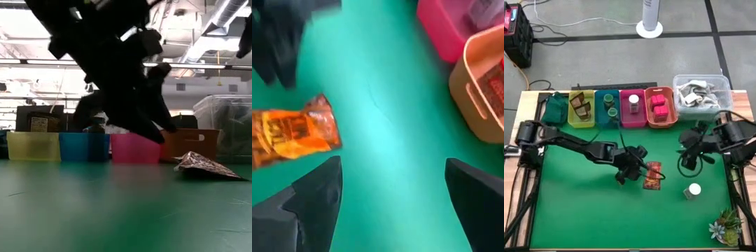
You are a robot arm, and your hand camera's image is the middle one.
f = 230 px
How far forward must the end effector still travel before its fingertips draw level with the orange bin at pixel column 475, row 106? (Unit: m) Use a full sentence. To be level with the orange bin at pixel column 475, row 106, the gripper must still advance 0.182 m.
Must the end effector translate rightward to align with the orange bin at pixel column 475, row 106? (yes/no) Yes
